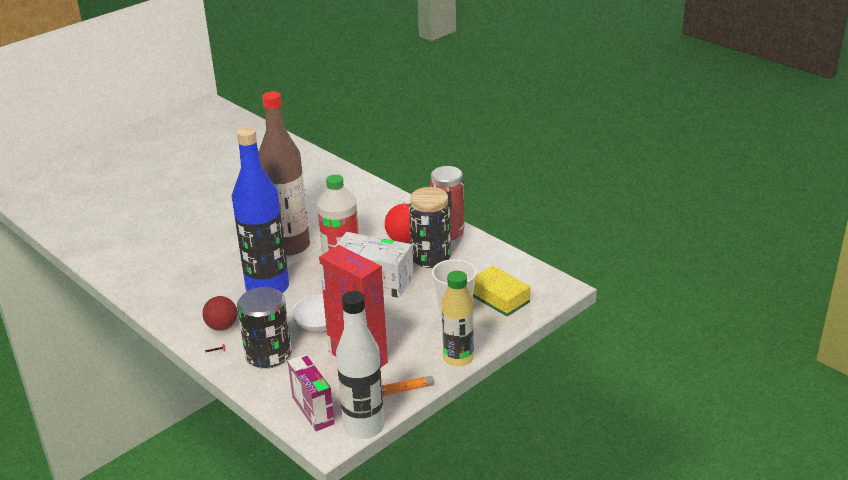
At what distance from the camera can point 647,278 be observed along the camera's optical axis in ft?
10.900

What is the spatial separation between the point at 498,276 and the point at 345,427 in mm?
410

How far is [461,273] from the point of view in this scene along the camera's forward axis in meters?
1.584

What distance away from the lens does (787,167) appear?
3876 mm

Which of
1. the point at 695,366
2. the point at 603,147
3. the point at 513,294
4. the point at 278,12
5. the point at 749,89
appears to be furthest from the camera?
the point at 278,12

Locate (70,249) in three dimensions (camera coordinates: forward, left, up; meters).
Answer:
(1.955, 0.654, -0.018)

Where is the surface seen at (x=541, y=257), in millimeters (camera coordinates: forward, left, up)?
(3438, -382, -57)

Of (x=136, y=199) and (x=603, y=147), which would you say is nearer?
(x=136, y=199)

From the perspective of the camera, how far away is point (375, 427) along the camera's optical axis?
1.513 meters

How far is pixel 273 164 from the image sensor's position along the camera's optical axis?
1.814 meters

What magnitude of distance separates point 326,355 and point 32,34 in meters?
1.642

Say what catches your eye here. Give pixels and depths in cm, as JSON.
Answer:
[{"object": "bottle", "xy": [336, 213], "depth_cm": 183.5}]

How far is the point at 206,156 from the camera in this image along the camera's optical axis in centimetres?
224.0

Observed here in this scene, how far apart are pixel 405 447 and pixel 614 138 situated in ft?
6.020

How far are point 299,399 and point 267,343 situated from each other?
114 mm

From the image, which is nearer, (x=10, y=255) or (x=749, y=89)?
(x=10, y=255)

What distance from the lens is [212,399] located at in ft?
9.513

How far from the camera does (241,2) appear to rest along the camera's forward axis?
17.924 feet
